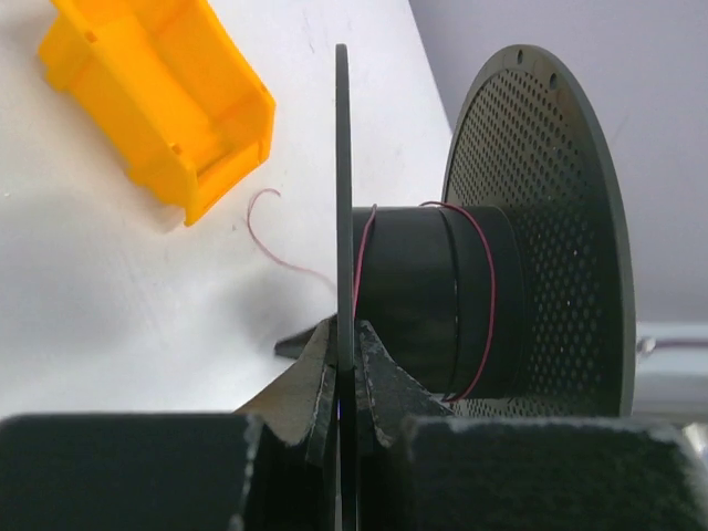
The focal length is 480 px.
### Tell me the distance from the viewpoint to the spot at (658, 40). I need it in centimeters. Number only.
68.4

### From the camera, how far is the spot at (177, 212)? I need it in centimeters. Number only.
42.8

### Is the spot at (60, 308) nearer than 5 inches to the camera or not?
no

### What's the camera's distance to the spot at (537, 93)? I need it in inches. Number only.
6.1

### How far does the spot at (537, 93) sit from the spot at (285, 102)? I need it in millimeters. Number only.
441

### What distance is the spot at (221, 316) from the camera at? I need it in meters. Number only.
0.442

